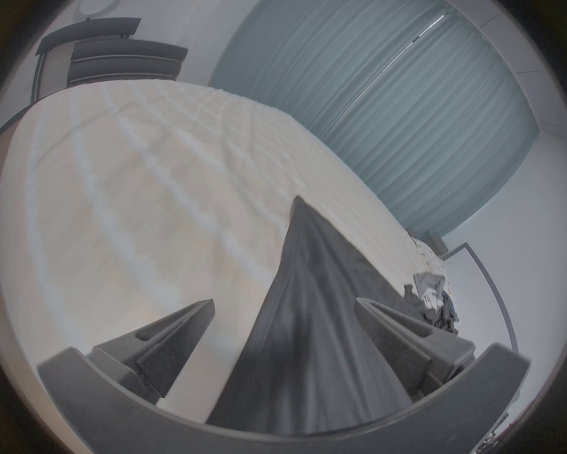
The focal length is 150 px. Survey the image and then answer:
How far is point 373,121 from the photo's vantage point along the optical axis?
107.7 cm

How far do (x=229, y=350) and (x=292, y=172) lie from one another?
0.343 meters

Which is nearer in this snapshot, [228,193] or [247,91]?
[228,193]

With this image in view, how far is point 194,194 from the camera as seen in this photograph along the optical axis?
159mm

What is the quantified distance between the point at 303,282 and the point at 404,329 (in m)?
0.125

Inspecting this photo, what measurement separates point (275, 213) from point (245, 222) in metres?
0.056

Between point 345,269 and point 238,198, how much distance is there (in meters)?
0.193

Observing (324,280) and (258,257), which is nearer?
(258,257)

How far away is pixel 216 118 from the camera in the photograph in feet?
1.015

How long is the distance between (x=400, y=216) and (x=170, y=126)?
1.884 metres

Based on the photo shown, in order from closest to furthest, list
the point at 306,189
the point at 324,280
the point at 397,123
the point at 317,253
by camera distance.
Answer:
the point at 324,280 < the point at 317,253 < the point at 306,189 < the point at 397,123

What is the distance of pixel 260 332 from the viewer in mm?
113

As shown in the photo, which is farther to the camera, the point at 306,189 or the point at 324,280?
the point at 306,189

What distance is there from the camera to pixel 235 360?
3.59 inches

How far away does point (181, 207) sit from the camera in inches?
5.55

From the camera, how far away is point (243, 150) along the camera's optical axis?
0.281 meters

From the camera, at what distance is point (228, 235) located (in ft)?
0.512

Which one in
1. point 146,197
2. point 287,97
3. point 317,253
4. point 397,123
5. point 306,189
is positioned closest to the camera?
point 146,197

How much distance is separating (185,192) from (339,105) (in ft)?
5.155

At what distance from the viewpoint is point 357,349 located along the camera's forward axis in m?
0.152

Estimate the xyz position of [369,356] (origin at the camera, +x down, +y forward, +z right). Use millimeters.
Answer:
(179, 154, 122)

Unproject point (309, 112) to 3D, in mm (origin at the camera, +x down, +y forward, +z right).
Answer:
(-1100, 1253, 265)

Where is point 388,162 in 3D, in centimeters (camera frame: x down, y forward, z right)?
(-60.3, 120.0, 100.2)
